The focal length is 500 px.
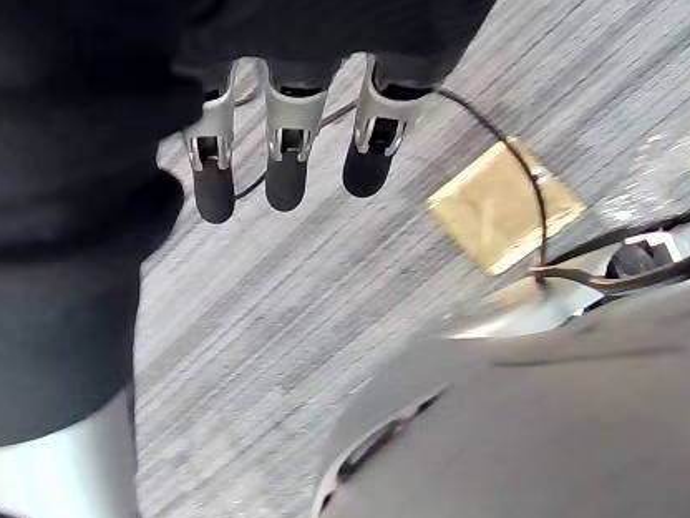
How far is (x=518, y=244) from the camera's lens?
1.876 feet

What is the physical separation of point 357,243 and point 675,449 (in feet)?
1.695

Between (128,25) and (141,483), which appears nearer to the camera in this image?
(128,25)

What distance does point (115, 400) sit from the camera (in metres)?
0.053

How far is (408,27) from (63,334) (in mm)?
60

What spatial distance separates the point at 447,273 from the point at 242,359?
0.883 feet

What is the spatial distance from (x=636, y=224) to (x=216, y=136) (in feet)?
1.721

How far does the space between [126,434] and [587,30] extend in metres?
0.630

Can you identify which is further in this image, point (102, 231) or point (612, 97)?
point (612, 97)

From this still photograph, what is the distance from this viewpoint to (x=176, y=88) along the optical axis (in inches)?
2.00

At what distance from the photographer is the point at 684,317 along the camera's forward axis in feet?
0.563

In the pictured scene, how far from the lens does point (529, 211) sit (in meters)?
0.570

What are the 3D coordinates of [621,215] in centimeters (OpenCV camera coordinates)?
(27.5, -4.5, 55.5)

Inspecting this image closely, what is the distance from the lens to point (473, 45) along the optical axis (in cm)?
57.7

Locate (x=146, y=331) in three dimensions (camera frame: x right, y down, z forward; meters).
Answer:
(-0.273, 0.100, 0.657)

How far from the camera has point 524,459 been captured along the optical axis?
0.327 ft

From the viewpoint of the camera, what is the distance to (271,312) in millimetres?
619

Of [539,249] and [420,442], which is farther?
[539,249]

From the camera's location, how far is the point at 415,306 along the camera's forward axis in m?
0.586

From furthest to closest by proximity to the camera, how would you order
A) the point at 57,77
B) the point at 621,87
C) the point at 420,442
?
the point at 621,87, the point at 420,442, the point at 57,77

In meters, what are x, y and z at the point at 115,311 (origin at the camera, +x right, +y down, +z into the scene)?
(-0.024, 0.006, 0.050)

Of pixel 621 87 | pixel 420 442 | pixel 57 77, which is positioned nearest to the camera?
pixel 57 77
